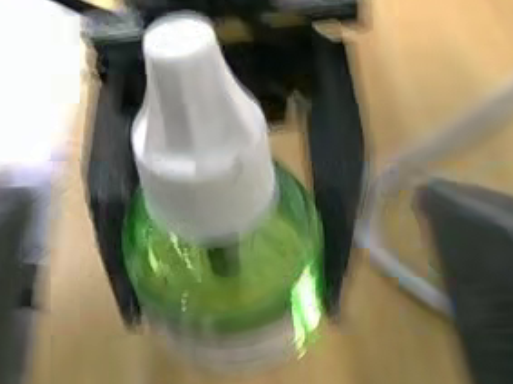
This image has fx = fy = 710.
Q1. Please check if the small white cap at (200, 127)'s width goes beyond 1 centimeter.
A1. Yes.

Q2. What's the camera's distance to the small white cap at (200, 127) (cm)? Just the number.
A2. 11.1

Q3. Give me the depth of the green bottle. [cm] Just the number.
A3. 12.4

